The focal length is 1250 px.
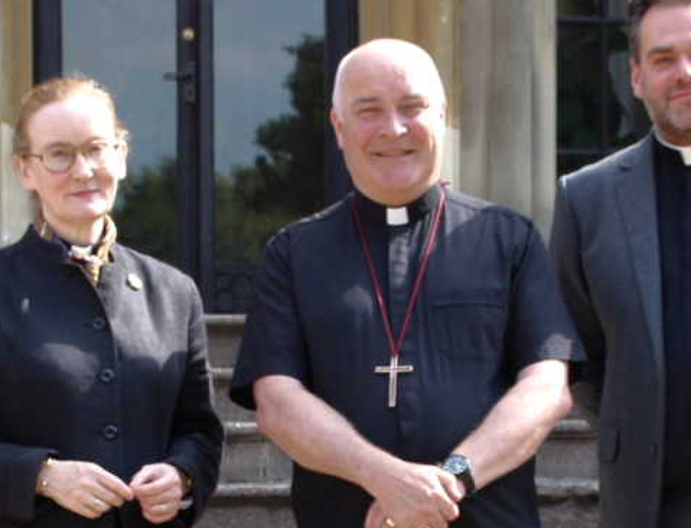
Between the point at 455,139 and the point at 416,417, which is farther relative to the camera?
the point at 455,139

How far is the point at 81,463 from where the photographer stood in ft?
7.64

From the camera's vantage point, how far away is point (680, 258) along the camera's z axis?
100 inches

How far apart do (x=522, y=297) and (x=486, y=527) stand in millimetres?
454

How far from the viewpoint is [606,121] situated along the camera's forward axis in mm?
6323

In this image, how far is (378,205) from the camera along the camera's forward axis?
101 inches

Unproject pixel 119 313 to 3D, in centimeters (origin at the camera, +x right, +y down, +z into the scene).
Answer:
(-45, 10, 252)

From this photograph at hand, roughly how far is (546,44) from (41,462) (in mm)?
3980

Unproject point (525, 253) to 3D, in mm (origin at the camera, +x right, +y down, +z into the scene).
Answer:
(365, -22, 2524)

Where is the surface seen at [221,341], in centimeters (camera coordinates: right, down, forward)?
(-52, 32, 525)

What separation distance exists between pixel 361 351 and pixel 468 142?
3423 millimetres

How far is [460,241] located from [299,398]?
459 mm

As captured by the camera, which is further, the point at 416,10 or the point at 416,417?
the point at 416,10

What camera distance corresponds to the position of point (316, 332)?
2.48 meters

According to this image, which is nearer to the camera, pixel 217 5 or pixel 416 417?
pixel 416 417

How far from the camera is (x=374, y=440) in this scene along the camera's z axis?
2397 mm

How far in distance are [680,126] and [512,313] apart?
522 mm

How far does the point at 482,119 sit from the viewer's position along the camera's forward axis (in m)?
5.72

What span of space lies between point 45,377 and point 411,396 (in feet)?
2.28

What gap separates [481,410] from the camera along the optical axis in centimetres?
240

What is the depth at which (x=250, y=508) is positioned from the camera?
4196 millimetres
